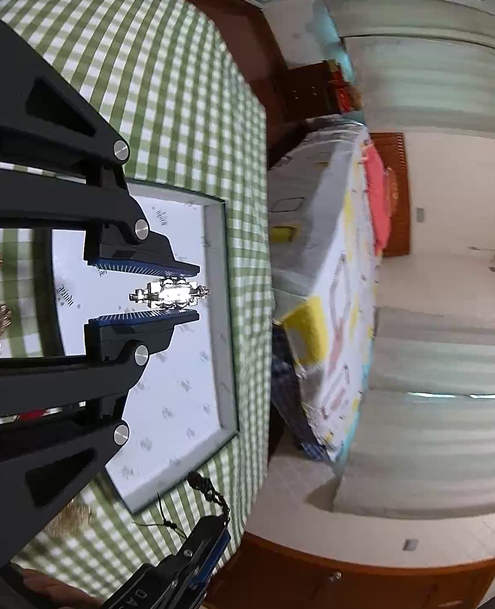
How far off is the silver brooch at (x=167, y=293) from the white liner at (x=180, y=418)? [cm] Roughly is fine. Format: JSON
{"value_cm": 24}
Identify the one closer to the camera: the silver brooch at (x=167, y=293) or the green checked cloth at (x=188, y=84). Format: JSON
{"value": "silver brooch"}
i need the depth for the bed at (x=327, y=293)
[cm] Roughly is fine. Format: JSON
{"value_cm": 59}
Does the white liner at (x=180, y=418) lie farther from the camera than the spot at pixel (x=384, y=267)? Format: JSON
{"value": false}
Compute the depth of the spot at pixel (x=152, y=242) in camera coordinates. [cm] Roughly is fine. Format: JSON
{"value_cm": 9}
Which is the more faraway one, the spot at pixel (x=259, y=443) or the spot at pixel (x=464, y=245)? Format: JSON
{"value": "spot at pixel (x=464, y=245)"}
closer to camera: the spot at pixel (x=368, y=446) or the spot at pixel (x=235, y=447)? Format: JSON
{"value": "spot at pixel (x=235, y=447)"}
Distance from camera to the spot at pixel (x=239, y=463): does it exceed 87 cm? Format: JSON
{"value": false}
